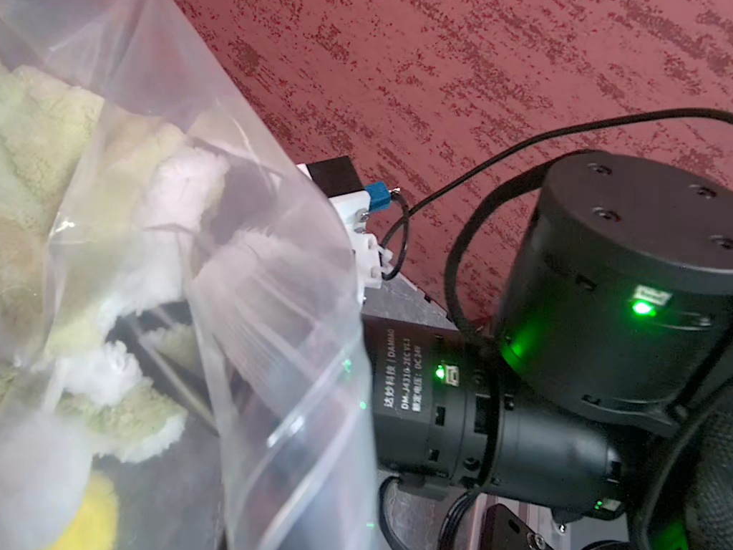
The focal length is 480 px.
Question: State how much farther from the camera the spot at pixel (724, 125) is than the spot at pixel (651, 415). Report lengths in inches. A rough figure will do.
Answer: 10 in

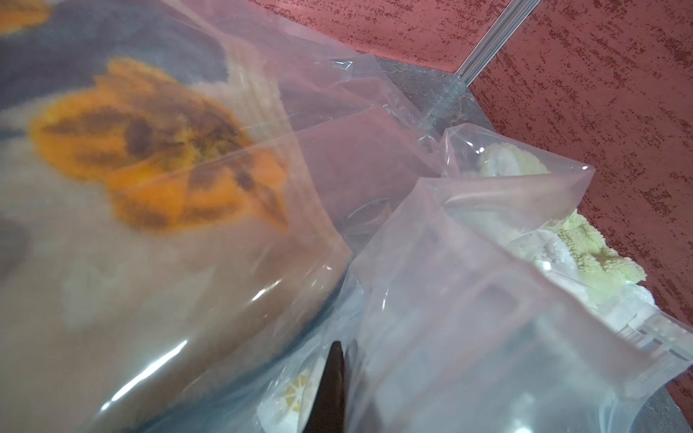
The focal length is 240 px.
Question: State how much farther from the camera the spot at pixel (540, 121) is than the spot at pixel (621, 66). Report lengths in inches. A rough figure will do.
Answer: 4 in

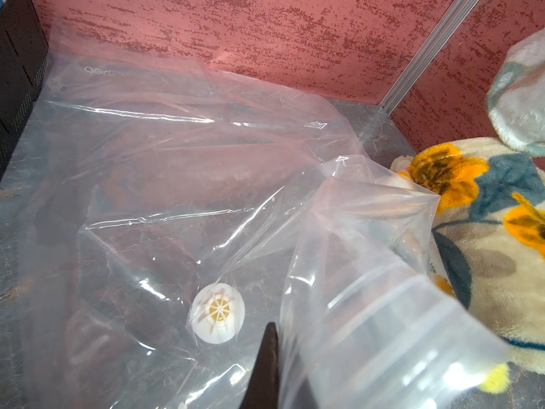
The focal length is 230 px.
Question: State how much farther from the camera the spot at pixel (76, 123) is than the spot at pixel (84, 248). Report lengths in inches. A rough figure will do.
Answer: 3 in

